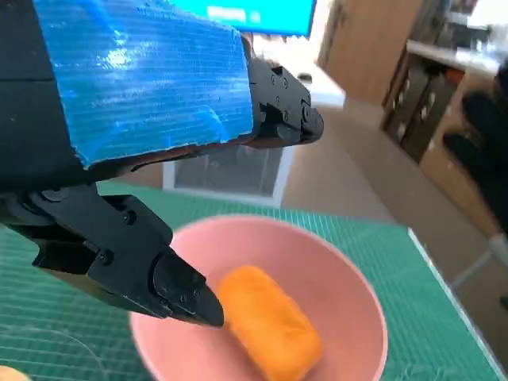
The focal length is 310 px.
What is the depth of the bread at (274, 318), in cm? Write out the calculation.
True size ~ 5.9 cm
Edges: (242, 344), (295, 302)
Apparent size = sqrt((295 - 242)**2 + (344 - 302)**2) = 68 px
Distance = focal length * true size / apparent size = 310 * 5.9 / 68 = 26.9 cm
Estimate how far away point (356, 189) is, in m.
1.978
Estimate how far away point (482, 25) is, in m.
2.146
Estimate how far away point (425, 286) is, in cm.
41.5
